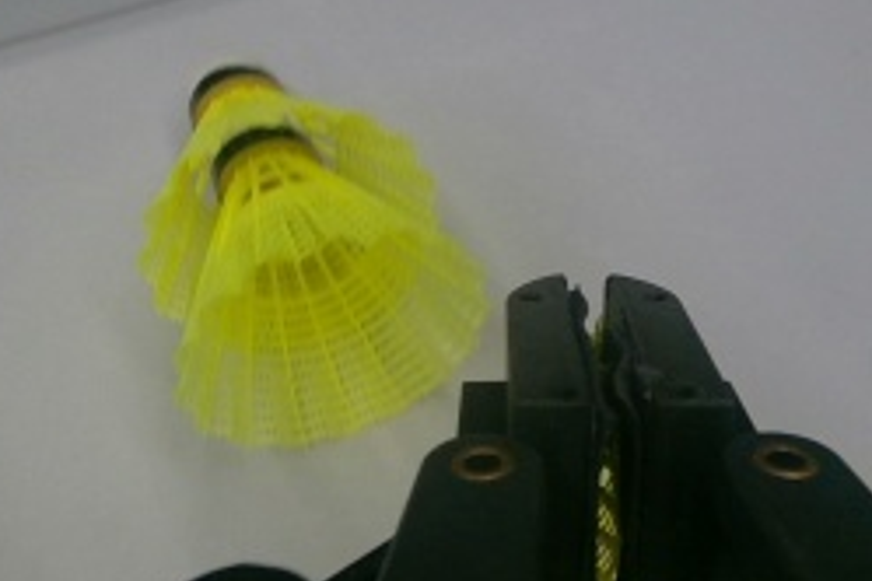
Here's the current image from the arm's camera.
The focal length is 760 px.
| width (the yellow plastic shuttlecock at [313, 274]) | 7 centimetres. |
